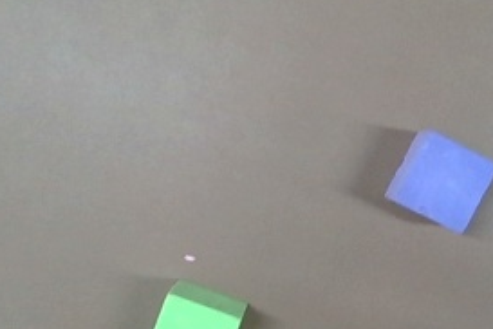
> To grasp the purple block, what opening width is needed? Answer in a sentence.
It measures about 6.4cm.
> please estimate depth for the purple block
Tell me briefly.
About 52.2cm.
